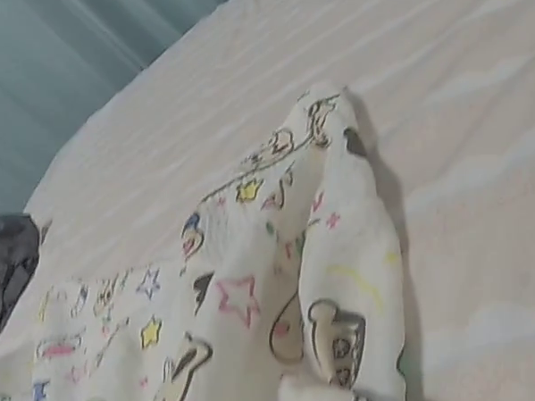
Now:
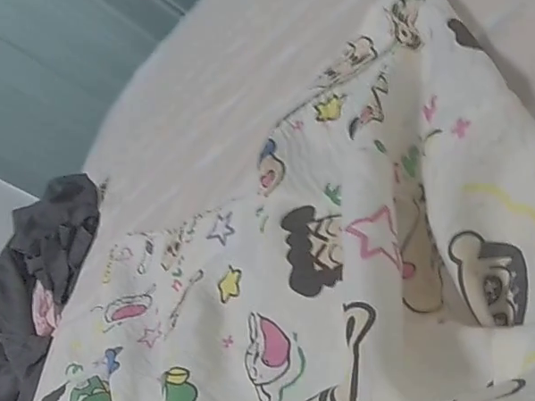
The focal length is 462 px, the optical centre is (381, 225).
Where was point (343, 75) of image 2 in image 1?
[264, 162]
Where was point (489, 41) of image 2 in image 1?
[376, 149]
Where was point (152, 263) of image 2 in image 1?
[84, 308]
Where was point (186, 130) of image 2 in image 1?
[128, 187]
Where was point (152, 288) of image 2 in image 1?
[82, 330]
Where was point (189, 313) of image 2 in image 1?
[113, 355]
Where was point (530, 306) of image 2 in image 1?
[362, 364]
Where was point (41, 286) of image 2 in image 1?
out of view
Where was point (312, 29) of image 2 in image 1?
[249, 111]
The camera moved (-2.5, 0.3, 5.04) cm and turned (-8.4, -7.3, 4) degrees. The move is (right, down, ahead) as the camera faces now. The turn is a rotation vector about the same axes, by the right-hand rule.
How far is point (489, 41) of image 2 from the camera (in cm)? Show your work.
Same point in image 1: (376, 149)
Lens distortion: too large to triangulate
Estimated depth ≈ 21.1 cm
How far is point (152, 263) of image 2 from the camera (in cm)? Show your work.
Same point in image 1: (84, 308)
Lens distortion: too large to triangulate
Estimated depth ≈ 38.6 cm
